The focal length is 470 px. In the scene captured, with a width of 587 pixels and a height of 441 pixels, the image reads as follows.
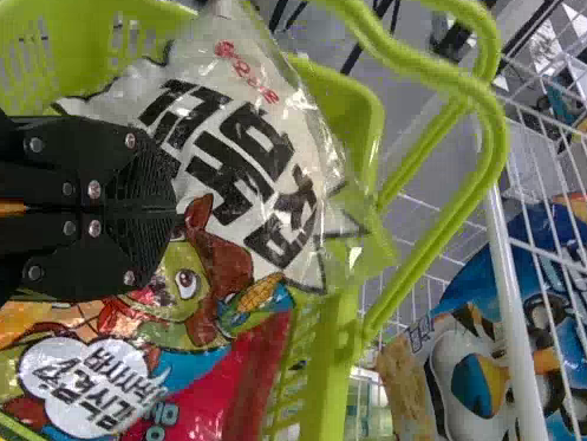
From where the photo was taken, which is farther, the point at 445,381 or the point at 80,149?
the point at 445,381

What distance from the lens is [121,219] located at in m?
0.15

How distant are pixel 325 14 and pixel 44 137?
7.189 feet

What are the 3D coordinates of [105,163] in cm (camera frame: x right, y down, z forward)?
(-5.5, -1.7, 14.1)

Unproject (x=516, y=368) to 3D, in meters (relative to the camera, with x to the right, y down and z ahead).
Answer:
(0.109, 0.073, 0.221)

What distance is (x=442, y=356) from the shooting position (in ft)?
1.44

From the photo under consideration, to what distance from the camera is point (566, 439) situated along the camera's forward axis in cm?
33.1

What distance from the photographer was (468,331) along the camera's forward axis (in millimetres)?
430

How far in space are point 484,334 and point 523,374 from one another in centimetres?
21.1

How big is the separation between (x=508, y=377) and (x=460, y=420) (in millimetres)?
59

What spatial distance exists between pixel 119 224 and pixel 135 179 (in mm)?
17

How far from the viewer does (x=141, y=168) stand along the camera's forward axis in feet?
0.53

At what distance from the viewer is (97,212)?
14.0 centimetres

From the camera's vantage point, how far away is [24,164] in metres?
0.11

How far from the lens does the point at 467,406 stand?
401 mm

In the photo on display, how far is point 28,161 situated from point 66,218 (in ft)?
0.06

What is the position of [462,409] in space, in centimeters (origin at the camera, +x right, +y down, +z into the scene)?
(14.9, 16.7, 40.3)

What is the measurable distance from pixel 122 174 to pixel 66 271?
4.0cm

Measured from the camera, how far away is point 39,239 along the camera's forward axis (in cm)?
11.6
